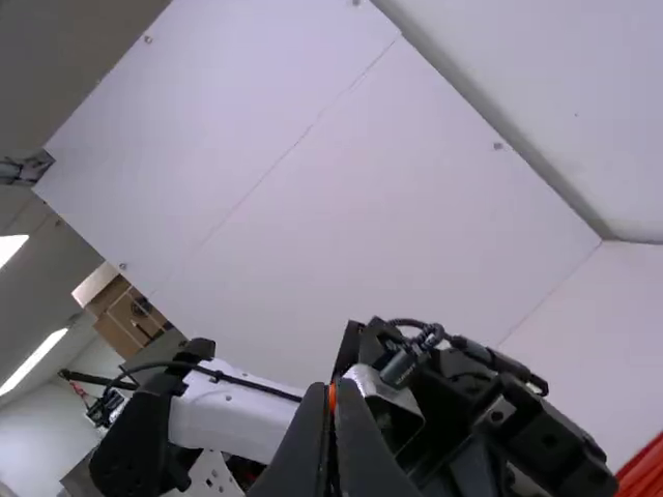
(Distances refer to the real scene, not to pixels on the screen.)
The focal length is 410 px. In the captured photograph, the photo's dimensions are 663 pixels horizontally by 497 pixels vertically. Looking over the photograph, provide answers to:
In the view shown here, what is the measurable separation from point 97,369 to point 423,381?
4.859 metres

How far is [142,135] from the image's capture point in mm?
841

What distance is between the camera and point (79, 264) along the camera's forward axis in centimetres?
339.5

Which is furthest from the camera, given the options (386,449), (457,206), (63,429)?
(63,429)

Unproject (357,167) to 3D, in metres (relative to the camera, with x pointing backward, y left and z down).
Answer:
(-0.841, -0.052, -0.178)

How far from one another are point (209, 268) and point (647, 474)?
0.760 meters

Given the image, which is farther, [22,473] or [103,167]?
[22,473]

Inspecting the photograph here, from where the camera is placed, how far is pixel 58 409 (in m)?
3.891

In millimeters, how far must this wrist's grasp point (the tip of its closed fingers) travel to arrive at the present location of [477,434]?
129

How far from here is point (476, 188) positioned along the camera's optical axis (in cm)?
84.4

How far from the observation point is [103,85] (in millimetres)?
837

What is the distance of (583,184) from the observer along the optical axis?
79.9 centimetres

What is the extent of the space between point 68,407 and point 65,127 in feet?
13.477

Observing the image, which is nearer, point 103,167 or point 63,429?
point 103,167

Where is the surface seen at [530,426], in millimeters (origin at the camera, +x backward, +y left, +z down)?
(-197, -97, 84)

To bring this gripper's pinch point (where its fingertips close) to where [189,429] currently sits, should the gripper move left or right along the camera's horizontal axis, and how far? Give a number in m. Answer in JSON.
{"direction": "left", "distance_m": 0.116}

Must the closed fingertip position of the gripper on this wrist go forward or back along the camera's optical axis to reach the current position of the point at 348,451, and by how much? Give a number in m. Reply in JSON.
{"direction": "back", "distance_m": 0.033}

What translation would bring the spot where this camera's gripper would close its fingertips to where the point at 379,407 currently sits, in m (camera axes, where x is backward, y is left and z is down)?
(-0.095, -0.021, 0.038)

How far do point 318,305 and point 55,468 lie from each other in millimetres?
4053

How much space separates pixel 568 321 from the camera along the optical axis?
2.428 feet

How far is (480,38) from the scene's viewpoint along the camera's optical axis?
71.2 centimetres

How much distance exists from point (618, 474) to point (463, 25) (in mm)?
716

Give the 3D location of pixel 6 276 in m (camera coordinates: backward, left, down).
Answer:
(-2.785, 2.260, 0.164)

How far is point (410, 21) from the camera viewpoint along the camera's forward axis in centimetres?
84.0

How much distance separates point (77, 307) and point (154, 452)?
13.689 ft

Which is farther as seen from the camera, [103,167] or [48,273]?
[48,273]

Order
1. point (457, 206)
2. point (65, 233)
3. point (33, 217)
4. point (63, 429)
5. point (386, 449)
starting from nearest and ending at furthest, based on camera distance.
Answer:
1. point (386, 449)
2. point (457, 206)
3. point (33, 217)
4. point (65, 233)
5. point (63, 429)
